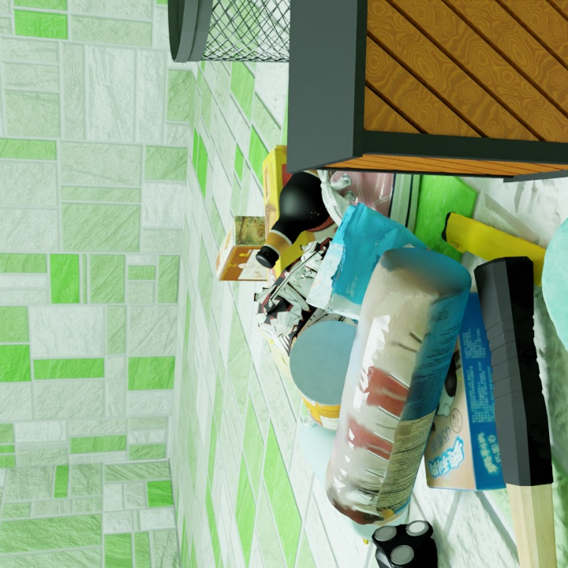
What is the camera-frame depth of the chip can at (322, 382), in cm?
72.9
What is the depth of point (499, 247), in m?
0.53
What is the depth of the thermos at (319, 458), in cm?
81.0
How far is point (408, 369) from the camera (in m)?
0.53
